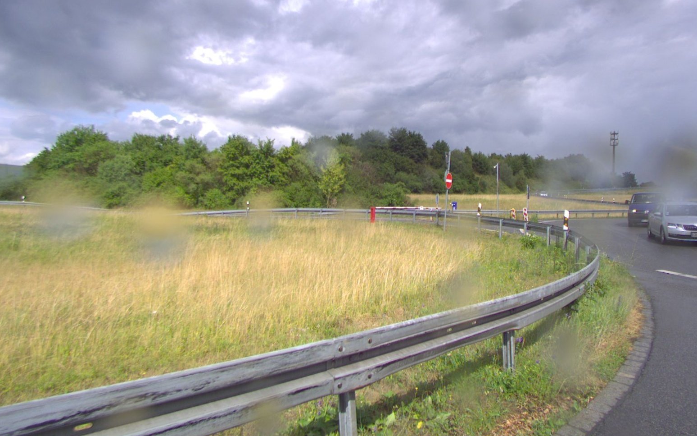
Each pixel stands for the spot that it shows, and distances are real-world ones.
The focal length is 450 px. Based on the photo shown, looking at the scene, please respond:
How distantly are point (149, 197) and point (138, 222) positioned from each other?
25.2 meters

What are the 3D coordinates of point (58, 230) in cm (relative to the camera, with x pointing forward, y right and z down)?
(2412, -1512, 62)

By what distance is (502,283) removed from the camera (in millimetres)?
9019

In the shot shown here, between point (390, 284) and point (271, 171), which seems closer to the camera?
point (390, 284)

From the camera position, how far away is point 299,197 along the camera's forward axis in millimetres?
50517

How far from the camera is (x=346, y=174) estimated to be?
54.3 meters

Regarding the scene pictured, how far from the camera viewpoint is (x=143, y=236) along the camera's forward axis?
888 inches

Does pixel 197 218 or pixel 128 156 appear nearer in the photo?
pixel 197 218

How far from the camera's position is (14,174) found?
70.8 meters

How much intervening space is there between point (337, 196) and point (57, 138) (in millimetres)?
52839

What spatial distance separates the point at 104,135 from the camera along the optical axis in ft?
240

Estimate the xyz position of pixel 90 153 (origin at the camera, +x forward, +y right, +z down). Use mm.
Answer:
(59030, -33006, -7897)

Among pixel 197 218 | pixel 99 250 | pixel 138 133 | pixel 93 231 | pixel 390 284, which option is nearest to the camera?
pixel 390 284

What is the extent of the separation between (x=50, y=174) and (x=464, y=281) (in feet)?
222

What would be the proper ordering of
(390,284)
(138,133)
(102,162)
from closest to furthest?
(390,284)
(102,162)
(138,133)

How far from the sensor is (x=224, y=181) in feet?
171

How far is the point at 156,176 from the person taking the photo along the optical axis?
54.2 m

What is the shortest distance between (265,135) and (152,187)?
1468cm

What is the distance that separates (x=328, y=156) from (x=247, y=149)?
12.1 metres

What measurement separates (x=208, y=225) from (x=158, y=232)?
3531 millimetres

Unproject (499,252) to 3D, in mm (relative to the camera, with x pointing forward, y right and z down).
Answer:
(14320, 4912, 1068)

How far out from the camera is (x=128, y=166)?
57.2 metres
